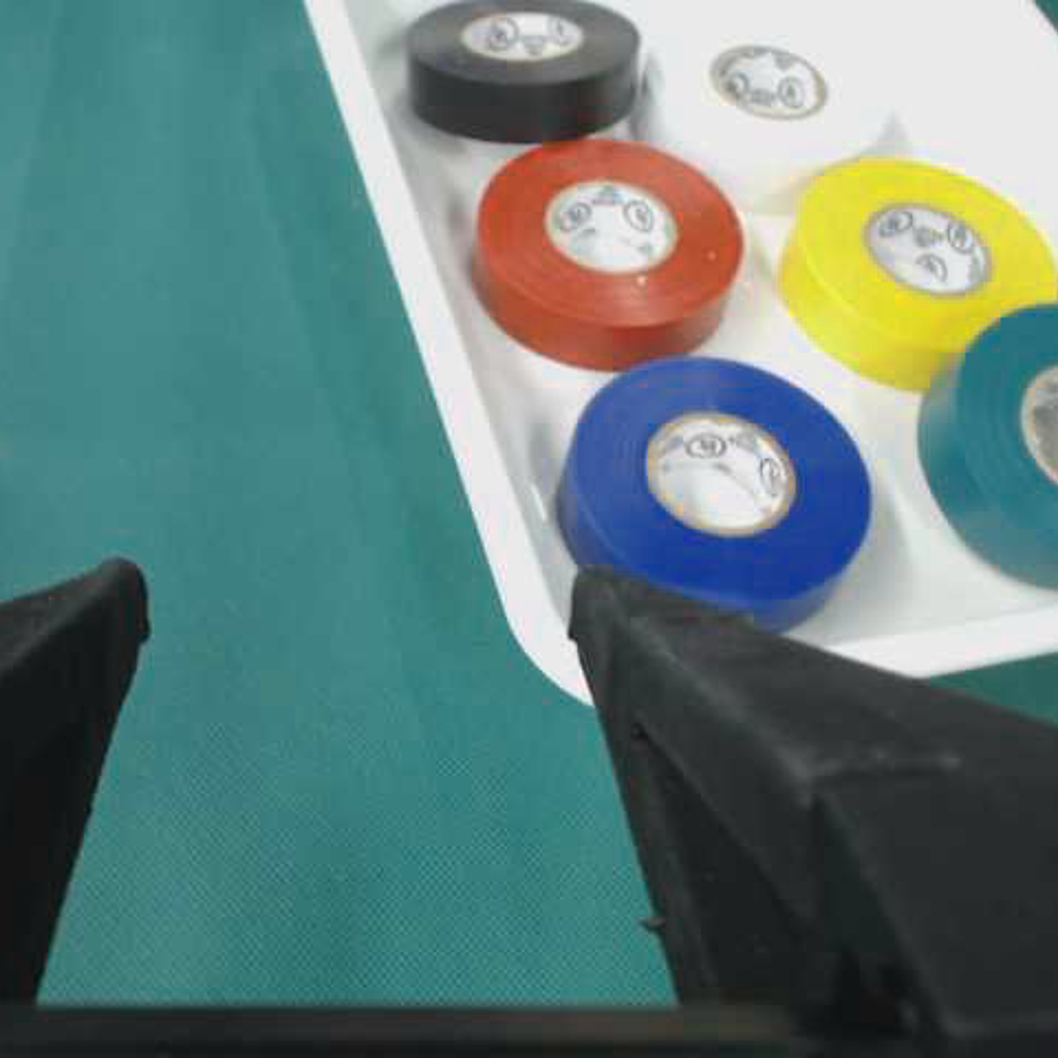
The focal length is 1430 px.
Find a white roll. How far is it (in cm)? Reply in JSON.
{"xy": [765, 98], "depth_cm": 44.0}
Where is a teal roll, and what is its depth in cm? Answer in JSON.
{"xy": [1015, 417], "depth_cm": 35.2}
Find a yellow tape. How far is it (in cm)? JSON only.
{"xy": [909, 254], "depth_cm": 40.1}
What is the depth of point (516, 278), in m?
0.38
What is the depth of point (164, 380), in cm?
38.3
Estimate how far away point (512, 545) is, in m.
0.31
